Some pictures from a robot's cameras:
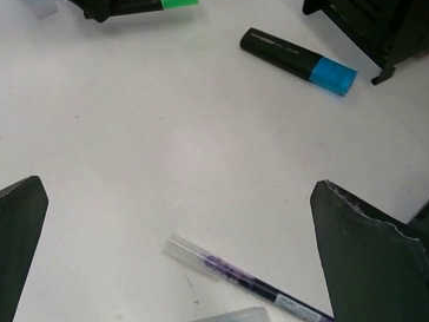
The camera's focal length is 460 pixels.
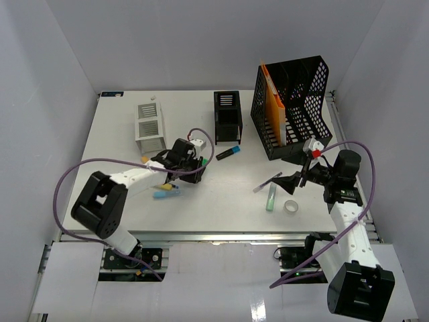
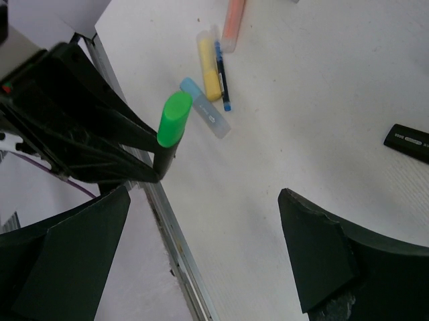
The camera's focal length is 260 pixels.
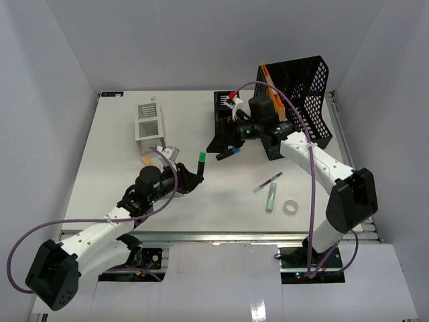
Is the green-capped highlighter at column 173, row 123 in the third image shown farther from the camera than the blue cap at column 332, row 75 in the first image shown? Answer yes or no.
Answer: No
